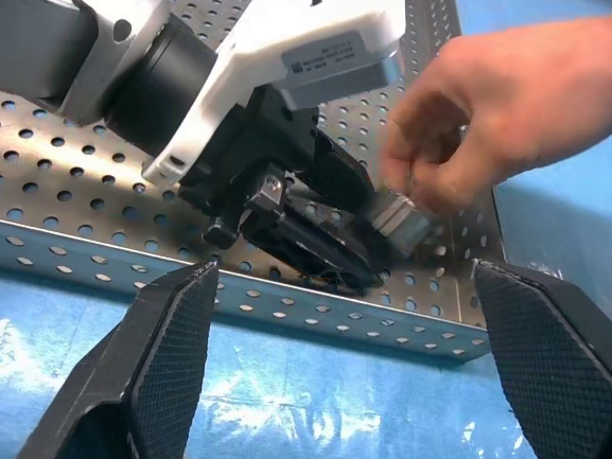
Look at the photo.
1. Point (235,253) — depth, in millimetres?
204 millimetres.
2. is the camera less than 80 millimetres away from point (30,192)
No.
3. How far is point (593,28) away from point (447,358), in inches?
6.5 inches.
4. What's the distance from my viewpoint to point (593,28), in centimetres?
16.6 centimetres.
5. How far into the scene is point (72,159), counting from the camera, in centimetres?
20.3 centimetres.
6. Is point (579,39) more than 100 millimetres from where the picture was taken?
Yes.
